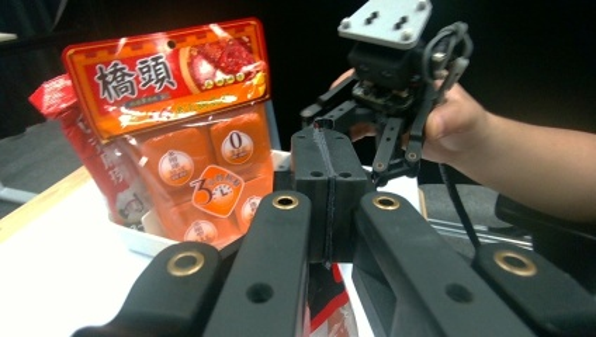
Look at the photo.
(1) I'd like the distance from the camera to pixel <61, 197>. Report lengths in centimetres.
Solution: About 46.2 cm.
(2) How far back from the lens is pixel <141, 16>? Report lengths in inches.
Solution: About 43.4 in.
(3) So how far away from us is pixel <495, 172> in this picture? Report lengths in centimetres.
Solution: About 33.0 cm.
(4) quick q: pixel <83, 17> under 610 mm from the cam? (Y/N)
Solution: N.
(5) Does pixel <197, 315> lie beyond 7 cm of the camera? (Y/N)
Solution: N.
